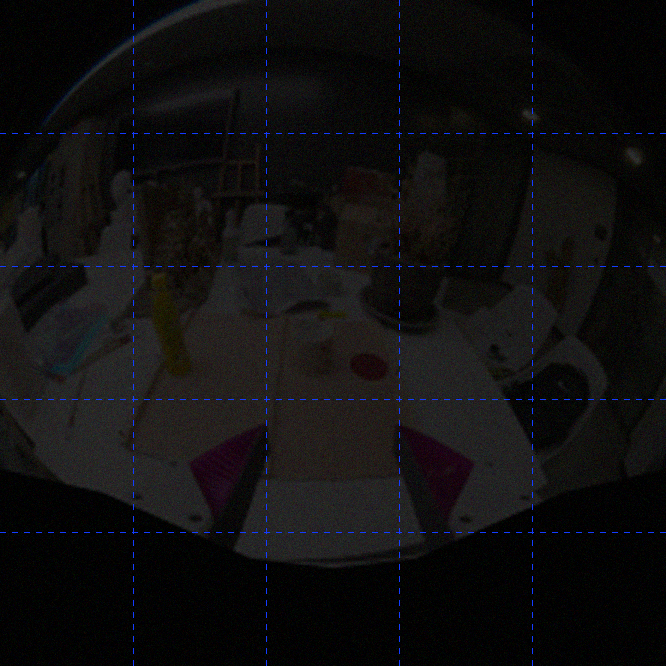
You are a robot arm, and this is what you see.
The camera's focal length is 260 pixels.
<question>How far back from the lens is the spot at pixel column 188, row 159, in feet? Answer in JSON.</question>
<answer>{"value_ft": 6}</answer>
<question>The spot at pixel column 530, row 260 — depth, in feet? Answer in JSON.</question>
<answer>{"value_ft": 10}</answer>
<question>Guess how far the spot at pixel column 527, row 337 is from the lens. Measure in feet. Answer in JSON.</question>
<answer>{"value_ft": 4}</answer>
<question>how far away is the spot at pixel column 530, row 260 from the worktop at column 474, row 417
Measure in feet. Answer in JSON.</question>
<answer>{"value_ft": 13}</answer>
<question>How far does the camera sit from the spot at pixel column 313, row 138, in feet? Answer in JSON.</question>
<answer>{"value_ft": 7}</answer>
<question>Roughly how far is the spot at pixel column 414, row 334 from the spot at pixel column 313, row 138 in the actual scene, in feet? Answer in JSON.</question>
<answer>{"value_ft": 8}</answer>
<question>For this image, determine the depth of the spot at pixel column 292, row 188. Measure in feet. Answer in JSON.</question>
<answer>{"value_ft": 6}</answer>
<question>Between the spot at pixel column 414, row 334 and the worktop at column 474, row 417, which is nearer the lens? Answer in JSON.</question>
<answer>{"value": "worktop at column 474, row 417"}</answer>
